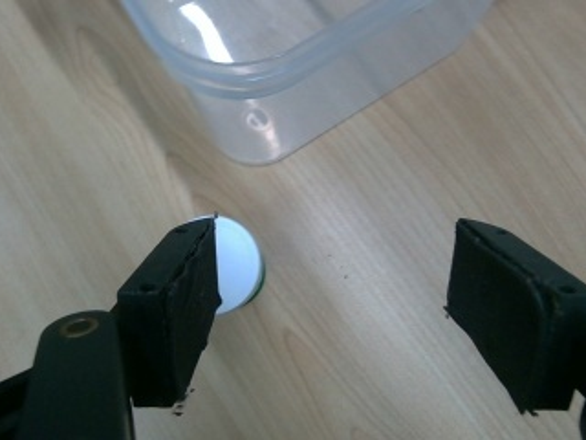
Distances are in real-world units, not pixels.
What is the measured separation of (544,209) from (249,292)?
0.176 m

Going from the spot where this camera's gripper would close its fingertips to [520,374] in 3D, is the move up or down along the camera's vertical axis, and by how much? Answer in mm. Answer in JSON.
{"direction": "down", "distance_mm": 22}

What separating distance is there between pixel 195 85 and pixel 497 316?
0.111 m

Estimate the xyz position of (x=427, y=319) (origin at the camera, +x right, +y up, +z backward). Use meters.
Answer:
(0.071, -0.053, -0.210)

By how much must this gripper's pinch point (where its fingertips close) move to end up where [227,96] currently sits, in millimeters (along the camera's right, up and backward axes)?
(-32, 47, -19)

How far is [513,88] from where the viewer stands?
0.236m

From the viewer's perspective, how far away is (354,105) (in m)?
0.230

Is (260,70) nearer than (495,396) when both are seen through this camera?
Yes

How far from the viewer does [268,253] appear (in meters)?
0.214

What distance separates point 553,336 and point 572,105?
0.227 meters

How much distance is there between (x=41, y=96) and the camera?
0.228m

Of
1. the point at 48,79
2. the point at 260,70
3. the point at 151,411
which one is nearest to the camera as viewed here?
the point at 260,70

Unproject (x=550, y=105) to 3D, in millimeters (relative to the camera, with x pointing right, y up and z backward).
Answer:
(154, 69, -235)

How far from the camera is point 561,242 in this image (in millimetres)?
219

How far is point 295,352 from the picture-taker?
20.5 centimetres

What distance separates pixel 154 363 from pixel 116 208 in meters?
0.166

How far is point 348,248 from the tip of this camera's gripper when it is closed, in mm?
106

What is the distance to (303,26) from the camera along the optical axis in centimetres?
24.0

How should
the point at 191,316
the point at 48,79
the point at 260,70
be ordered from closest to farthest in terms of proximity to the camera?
1. the point at 191,316
2. the point at 260,70
3. the point at 48,79

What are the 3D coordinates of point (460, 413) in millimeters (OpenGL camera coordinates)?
(86, -99, -202)

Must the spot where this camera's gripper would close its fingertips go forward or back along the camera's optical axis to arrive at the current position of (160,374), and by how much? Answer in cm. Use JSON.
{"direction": "back", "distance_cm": 4.0}

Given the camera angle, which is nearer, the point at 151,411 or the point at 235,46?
the point at 151,411

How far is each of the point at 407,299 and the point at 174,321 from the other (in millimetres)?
164

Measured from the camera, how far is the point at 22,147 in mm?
222

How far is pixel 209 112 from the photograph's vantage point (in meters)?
0.228

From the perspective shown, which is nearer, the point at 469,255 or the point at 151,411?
the point at 469,255

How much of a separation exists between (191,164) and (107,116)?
0.056 metres
